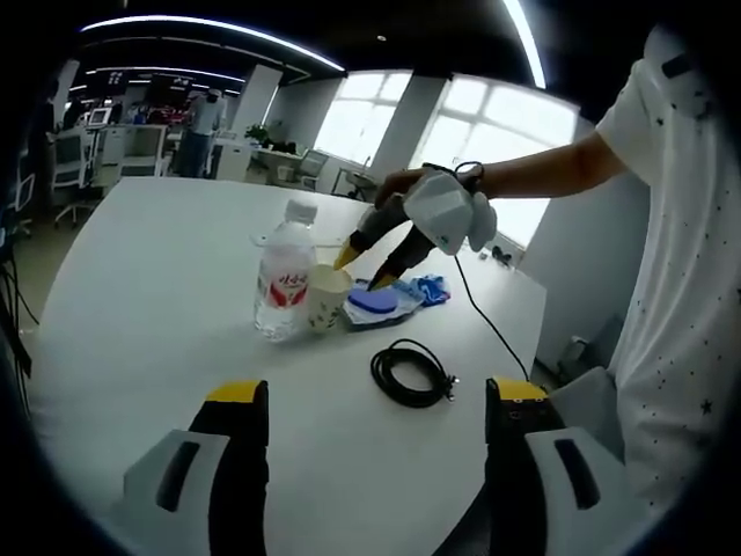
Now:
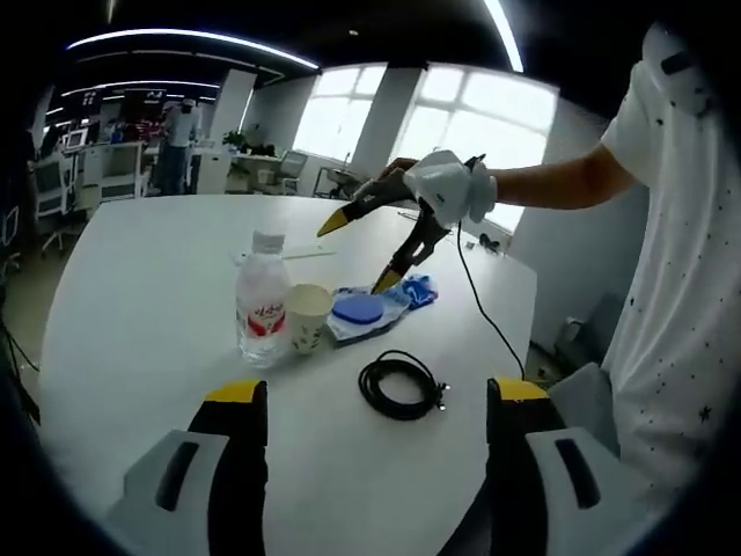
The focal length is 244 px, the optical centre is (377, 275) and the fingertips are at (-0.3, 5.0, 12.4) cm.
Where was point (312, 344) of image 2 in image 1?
[328, 323]
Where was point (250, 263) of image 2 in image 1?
[280, 234]
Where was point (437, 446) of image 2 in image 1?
[444, 436]
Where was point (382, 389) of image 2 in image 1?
[394, 375]
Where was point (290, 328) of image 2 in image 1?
[308, 304]
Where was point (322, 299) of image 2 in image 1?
[343, 279]
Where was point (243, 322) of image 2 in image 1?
[265, 290]
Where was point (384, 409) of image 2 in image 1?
[396, 395]
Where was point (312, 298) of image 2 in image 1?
[333, 277]
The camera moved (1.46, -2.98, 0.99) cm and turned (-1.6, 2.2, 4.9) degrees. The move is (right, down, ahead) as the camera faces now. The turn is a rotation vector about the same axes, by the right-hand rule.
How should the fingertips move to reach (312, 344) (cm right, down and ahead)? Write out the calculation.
In image 1: (328, 323)
Lens distortion: too large to triangulate
Estimated depth ~ 31.2 cm
Right of the camera ~ -8.8 cm
Down from the camera ~ 9.3 cm
Offset = (right, down, depth) - fingertips = (-8.8, 9.3, 31.2) - (-0.3, 5.0, 12.4) = (-8.5, 4.3, 18.8) cm
Would the fingertips close on that exact spot? no
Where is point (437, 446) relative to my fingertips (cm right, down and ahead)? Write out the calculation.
In image 1: (444, 436)
Lens distortion: too large to triangulate
Estimated depth ~ 24.2 cm
Right of the camera ~ 7.5 cm
Down from the camera ~ 21.2 cm
Offset = (right, down, depth) - fingertips = (7.5, 21.2, 24.2) - (-0.3, 5.0, 12.4) = (7.8, 16.2, 11.8) cm
Would the fingertips close on that exact spot? no
